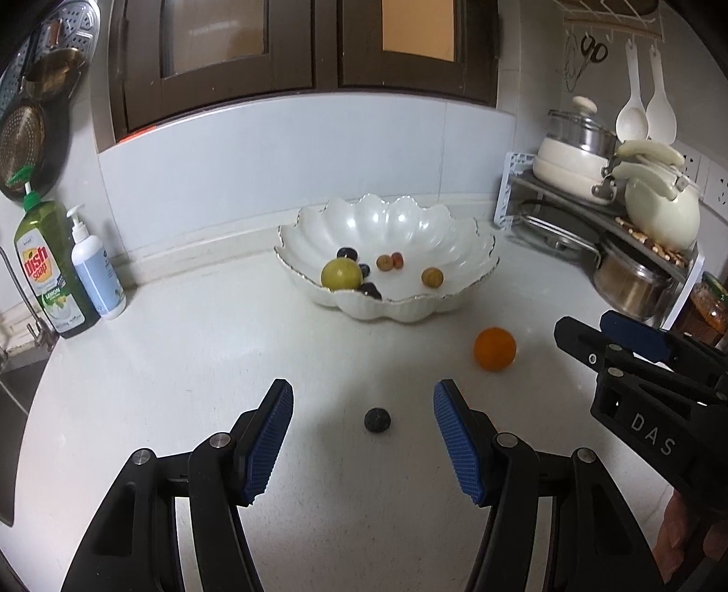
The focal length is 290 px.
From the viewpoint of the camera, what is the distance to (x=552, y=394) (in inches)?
9.34

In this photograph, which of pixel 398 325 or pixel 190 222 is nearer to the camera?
pixel 398 325

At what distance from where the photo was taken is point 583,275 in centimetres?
42.4

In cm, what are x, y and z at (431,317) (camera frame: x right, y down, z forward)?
(8.0, 2.5, 33.4)

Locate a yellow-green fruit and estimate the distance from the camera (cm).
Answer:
[341, 274], 32.0 cm

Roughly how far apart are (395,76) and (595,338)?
1.744ft

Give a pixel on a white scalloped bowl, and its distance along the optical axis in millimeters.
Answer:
(460, 236), 405 millimeters

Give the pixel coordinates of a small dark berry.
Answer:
(378, 420)

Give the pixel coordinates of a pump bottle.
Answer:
(97, 273)

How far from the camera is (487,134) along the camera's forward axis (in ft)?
1.554

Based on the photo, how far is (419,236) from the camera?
1.478ft

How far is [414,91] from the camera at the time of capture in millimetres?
445

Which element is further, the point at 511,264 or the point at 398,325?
the point at 511,264

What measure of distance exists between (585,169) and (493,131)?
21.1cm

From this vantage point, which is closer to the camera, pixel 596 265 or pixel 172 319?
pixel 172 319

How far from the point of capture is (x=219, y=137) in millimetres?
341

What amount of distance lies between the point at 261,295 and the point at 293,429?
20.4cm

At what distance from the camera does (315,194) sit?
453mm

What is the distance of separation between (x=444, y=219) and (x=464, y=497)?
385mm

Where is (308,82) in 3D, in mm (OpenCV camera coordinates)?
(-93, -365, 385)

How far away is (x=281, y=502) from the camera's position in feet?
0.549
